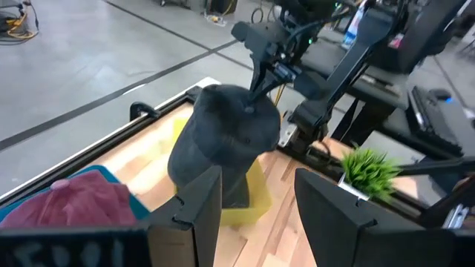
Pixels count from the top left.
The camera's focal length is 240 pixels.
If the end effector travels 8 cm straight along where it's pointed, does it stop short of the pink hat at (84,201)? Yes.
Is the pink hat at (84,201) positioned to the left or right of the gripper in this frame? Left.
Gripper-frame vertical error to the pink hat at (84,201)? Down by 11.7 cm.
